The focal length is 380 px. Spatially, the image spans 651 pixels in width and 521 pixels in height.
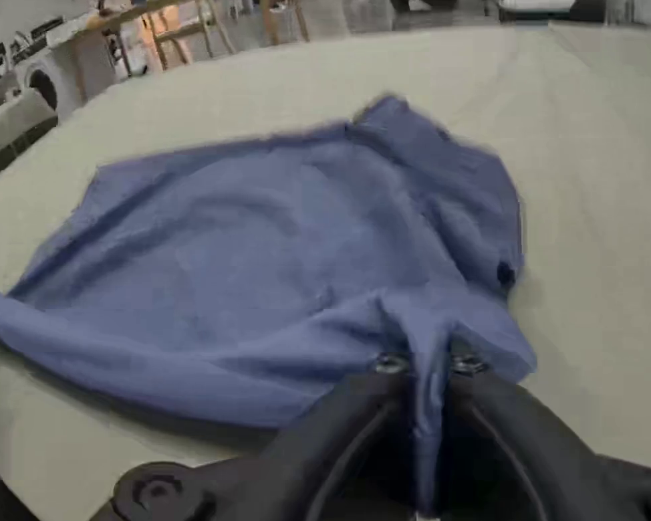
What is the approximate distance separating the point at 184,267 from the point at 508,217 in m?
0.308

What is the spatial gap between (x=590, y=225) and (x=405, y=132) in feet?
0.709

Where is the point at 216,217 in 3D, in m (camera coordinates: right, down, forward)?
(-0.122, -0.043, 0.415)

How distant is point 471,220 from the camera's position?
28.9 centimetres

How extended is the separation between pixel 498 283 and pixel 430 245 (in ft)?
0.200

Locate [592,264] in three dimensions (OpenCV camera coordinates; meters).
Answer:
(0.207, 0.012, 0.249)

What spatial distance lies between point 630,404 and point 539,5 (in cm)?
236.9

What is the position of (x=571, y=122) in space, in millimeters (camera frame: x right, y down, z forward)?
(310, -171, 388)

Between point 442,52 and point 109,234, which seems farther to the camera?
point 442,52

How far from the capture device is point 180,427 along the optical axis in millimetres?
258

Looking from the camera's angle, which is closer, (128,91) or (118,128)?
(118,128)

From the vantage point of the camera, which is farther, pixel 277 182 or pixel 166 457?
pixel 277 182

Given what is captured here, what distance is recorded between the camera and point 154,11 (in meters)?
1.715

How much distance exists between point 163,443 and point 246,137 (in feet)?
1.483

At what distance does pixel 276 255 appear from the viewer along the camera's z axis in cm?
34.9

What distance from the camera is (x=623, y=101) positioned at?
38.9 cm

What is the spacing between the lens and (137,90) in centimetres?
110.7

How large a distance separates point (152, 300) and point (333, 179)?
22.3 centimetres

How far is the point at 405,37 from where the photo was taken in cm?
84.1

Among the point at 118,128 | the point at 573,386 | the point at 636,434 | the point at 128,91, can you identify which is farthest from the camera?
the point at 128,91

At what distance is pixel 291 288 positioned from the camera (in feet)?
1.036

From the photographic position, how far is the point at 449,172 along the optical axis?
33.4 cm

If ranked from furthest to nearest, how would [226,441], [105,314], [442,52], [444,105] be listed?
[442,52], [444,105], [105,314], [226,441]
